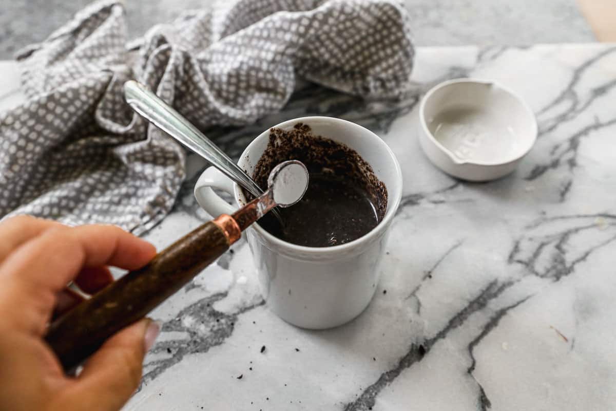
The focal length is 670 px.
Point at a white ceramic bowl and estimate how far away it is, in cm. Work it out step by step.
Location: (475, 128)
Endpoints: (420, 116), (533, 142)
Size in the image = √((533 − 420)² + (142 − 116)²) = 116 px
True size ≈ 7.9 cm
Distance from the camera = focal length × true size ÷ size in the image = 670 × 7.9 ÷ 116 = 45.6 cm
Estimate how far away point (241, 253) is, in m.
0.413
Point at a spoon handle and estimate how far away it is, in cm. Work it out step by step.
Location: (137, 292)
Endpoints: (54, 351), (235, 223)
Size in the image = √((235 − 54)² + (351 − 223)²) = 222 px
True size ≈ 8.8 cm
Distance from the camera = focal length × true size ÷ size in the image = 670 × 8.8 ÷ 222 = 26.6 cm
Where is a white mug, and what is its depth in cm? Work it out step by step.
Location: (304, 266)
Endpoints: (309, 118), (318, 327)
Size in the image = √((318 − 309)² + (327 − 118)²) = 209 px
True size ≈ 10.6 cm
Distance from the camera = focal length × true size ÷ size in the image = 670 × 10.6 ÷ 209 = 34.0 cm
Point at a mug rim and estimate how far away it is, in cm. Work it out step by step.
Location: (345, 245)
Endpoints: (233, 182), (398, 202)
Size in the image = √((398 − 233)² + (202 − 182)²) = 166 px
True size ≈ 7.6 cm
Distance from the camera = focal length × true size ÷ size in the image = 670 × 7.6 ÷ 166 = 30.7 cm
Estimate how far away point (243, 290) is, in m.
0.397
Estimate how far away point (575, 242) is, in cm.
41.7
